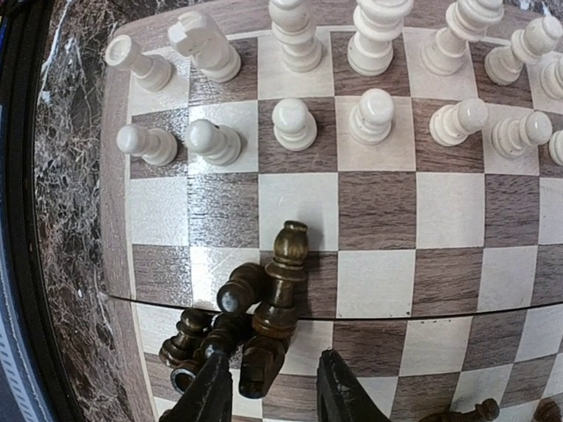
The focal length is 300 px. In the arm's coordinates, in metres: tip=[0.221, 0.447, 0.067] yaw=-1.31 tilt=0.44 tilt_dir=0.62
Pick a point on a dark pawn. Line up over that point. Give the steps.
Dark pawn: pixel (244, 289)
Where the gripper would land: (274, 364)
Gap right in the image ≈ -0.010 m
Gap up in the image ≈ 0.027 m
Image right, in the arm's axes = (cos(yaw), sin(yaw)) = (cos(-1.31), sin(-1.31)) = (0.258, -0.966)
Image up, in the arm's axes = (-sin(yaw), cos(yaw)) = (0.966, 0.258)
Move = gap right · image right + gap up · image up = -0.010 · (0.258, -0.966) + 0.027 · (0.966, 0.258) = (0.024, 0.017) m
New position = tip + move = (0.221, 0.447) + (0.024, 0.017) = (0.245, 0.464) m
Distance to move = √(0.024² + 0.017²) = 0.029 m
Already lined up (within 0.02 m)? 0.029 ≥ 0.02, so no
